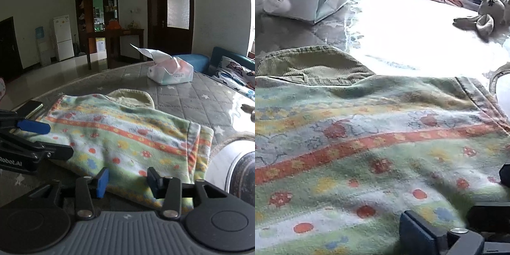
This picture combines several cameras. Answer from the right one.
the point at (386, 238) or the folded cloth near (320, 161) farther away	The folded cloth near (320, 161).
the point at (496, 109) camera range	0.296 m.
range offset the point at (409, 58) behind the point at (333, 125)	0.161 m.
